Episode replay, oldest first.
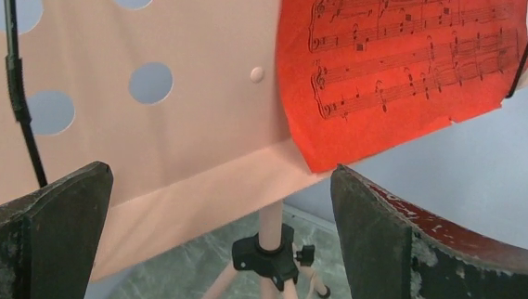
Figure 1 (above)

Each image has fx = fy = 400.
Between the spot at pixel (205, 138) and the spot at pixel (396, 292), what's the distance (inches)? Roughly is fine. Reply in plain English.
A string stretched from the spot at pixel (205, 138) to the spot at pixel (396, 292) would measure 5 inches.
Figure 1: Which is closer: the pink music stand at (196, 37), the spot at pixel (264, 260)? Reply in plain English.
Weighing the pink music stand at (196, 37) against the spot at pixel (264, 260) for camera distance, the nearer is the pink music stand at (196, 37).
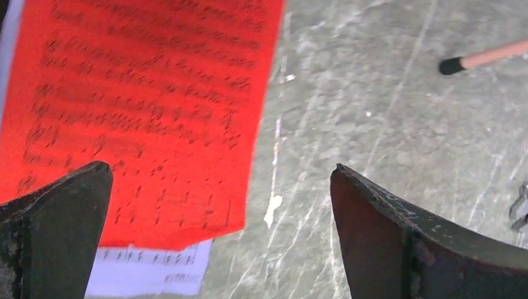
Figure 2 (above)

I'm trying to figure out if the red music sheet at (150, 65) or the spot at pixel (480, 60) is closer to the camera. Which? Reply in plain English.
Comparing how far the red music sheet at (150, 65) and the spot at pixel (480, 60) are from the camera, the nearer is the red music sheet at (150, 65).
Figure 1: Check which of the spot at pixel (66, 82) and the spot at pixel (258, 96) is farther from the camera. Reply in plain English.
Of the spot at pixel (66, 82) and the spot at pixel (258, 96), the more distant from the viewpoint is the spot at pixel (258, 96).
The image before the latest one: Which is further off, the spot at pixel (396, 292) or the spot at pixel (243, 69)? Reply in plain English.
In terms of distance to the camera, between the spot at pixel (396, 292) and the spot at pixel (243, 69) the larger belongs to the spot at pixel (243, 69).
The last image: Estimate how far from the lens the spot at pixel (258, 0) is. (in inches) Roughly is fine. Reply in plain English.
Relative to the camera, the spot at pixel (258, 0) sits at a depth of 14 inches.
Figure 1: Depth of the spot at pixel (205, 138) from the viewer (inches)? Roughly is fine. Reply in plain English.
The depth of the spot at pixel (205, 138) is 8 inches.
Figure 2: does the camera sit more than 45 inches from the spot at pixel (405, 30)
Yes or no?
No.
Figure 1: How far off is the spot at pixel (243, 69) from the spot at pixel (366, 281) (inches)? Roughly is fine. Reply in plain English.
The spot at pixel (366, 281) and the spot at pixel (243, 69) are 4 inches apart.
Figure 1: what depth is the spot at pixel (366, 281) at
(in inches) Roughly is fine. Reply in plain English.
The range from the camera to the spot at pixel (366, 281) is 4 inches.
